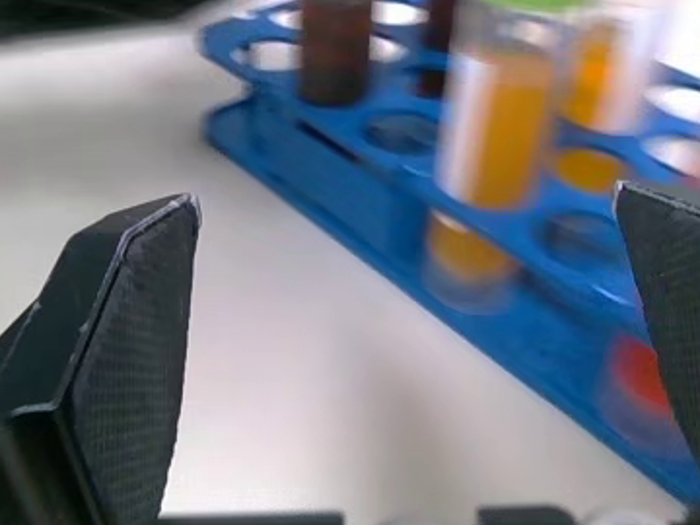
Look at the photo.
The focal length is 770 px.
Which is the more distant of pixel <366, 329> and pixel <642, 475>? Use a full sentence. Answer: When pixel <366, 329> and pixel <642, 475> are compared by camera distance, the farther is pixel <366, 329>.
Which is the more distant of pixel <236, 489> and pixel <584, 189>? Use a full sentence. Answer: When pixel <236, 489> and pixel <584, 189> are compared by camera distance, the farther is pixel <584, 189>.
Which is the more distant of pixel <389, 335> and pixel <555, 265>? Use a full sentence. Answer: When pixel <389, 335> and pixel <555, 265> are compared by camera distance, the farther is pixel <389, 335>.
In three-dimensional space, how far apart are pixel <525, 226> and pixel <389, 335>? Use a full sentence. Answer: Measured point to point, pixel <525, 226> and pixel <389, 335> are 0.056m apart.
camera to pixel <525, 226> distance pls
Use a full sentence. Answer: In camera coordinates, pixel <525, 226> has a depth of 0.208m.
How far are pixel <366, 329> and pixel <555, 265> from each other? Use a full sentence. Answer: The distance from pixel <366, 329> to pixel <555, 265> is 0.066m.
So how far is pixel <642, 475> from pixel <236, 489>? Use a full sentence. Answer: Taking depth into account, pixel <642, 475> and pixel <236, 489> are 0.105m apart.
